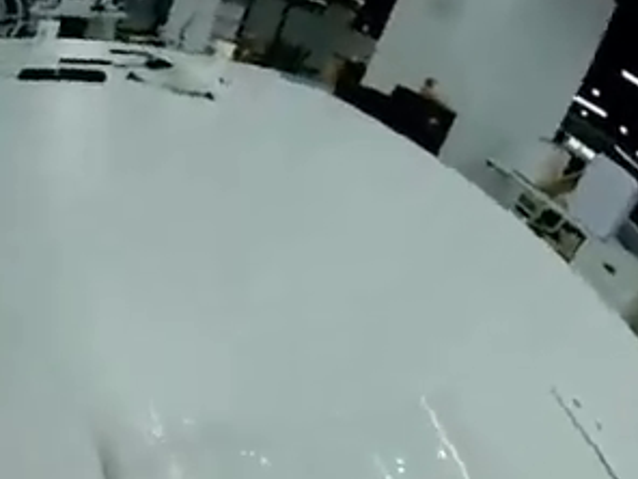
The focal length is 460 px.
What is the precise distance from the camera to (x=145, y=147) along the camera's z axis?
1.624 feet

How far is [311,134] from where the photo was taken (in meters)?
0.858

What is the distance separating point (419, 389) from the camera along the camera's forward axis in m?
0.298

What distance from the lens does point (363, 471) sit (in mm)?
214

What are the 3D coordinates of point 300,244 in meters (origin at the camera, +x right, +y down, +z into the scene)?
(-0.016, 0.005, 0.414)

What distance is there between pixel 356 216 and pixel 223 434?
378 mm

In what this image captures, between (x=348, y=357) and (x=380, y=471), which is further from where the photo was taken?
(x=348, y=357)

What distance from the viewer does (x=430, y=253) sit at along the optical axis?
1.794 ft

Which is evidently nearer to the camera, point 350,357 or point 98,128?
point 350,357

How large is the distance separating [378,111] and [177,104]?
7.182 feet

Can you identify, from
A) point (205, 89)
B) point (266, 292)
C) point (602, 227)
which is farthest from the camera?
point (602, 227)

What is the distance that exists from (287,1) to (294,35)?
504 mm

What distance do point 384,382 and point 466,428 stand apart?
0.069 metres

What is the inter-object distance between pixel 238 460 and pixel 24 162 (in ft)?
1.163

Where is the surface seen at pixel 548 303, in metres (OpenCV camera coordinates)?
(0.353, 0.072, 0.632)

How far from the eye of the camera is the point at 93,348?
0.693 feet

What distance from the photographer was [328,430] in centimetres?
23.0

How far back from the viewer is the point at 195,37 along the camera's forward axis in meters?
5.440

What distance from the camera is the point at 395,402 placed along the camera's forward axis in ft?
0.900

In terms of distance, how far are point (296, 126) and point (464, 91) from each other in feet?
6.983

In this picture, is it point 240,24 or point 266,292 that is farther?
point 240,24

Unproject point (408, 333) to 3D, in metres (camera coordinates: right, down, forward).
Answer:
(0.073, 0.072, 0.358)

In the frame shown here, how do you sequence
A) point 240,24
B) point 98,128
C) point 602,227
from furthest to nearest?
point 240,24 → point 602,227 → point 98,128
